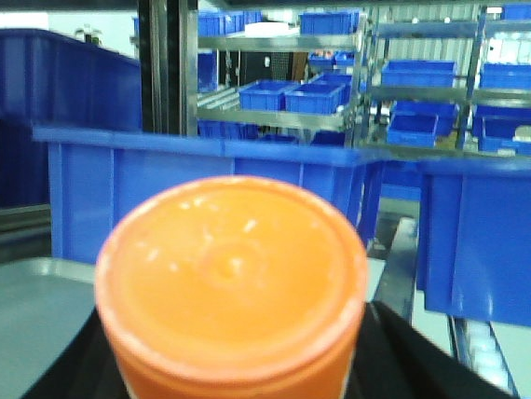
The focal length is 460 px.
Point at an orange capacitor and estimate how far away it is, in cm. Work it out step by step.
Pixel: (230, 270)
Endpoints: (99, 311), (364, 311)
Apparent size = 364 - 99 = 265 px
Physical size ≈ 4.3 cm
Depth = focal length * physical size / apparent size = 460 * 4.3 / 265 = 7.5 cm
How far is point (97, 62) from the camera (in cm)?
95.0
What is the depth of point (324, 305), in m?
0.074
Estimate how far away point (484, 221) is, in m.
0.457
